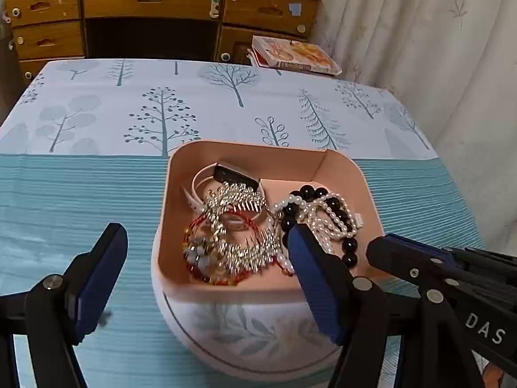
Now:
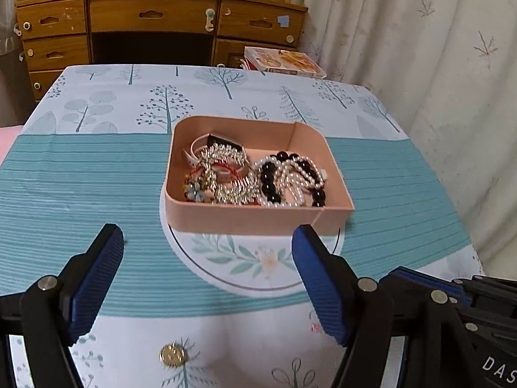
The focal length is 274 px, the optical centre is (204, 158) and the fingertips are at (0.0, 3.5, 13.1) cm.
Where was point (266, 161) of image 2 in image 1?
[289, 202]
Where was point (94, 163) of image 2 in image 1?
[69, 198]
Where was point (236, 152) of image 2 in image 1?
[252, 193]
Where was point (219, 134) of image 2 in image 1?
[230, 164]
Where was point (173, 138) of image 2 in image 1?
[170, 169]
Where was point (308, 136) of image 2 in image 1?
[340, 166]
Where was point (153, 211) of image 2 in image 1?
[144, 272]
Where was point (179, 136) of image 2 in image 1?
[177, 167]
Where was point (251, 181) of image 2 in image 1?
[270, 234]
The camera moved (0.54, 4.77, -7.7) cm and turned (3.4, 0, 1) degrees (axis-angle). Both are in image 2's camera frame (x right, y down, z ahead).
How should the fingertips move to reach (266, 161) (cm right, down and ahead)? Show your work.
Match in image 1: (289, 202)
Lens distortion: small
Without the rotation = (289, 202) rotated by (-3.4, 0, -1) degrees = (291, 217)
Parallax in y = 217 - 161 = 56 px
Pixels from centre = 217 - 158 = 59 px
Depth = (focal length * move down - pixels from centre * move ahead) / parallax = (274 * 4.77 - 59 * (-7.7)) / 56 = (1306.98 - (-454.3)) / 56 = 1761.28 / 56 = 31.5 cm
Right of the camera: about 7.3 cm
Down from the camera: about 0.4 cm
Offset = (right, down, depth) - fingertips = (7.3, 0.4, 31.5) - (0.0, 3.5, 13.1) = (7.3, -3.1, 18.4) cm
If I closed now, would that point be between the fingertips? no
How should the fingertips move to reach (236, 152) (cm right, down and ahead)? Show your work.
Match in image 1: (252, 193)
Lens distortion: small
Without the rotation = (252, 193) rotated by (-3.4, 0, -1) degrees = (253, 209)
Parallax in y = 209 - 152 = 57 px
Pixels from centre = 209 - 158 = 51 px
Depth = (focal length * move down - pixels from centre * move ahead) / parallax = (274 * 4.77 - 51 * (-7.7)) / 57 = (1306.98 - (-392.7)) / 57 = 1699.68 / 57 = 29.8 cm
Right of the camera = (x - centre x) * depth / focal length = (236 - 204) * 29.8 / 274 = 3.5 cm
Down from the camera = (y - centre y) * depth / focal length = (152 - 158) * 29.8 / 274 = -0.7 cm
Offset = (right, down, depth) - fingertips = (3.5, -0.7, 29.8) - (0.0, 3.5, 13.1) = (3.5, -4.2, 16.7) cm
If I closed now, would that point be between the fingertips? no
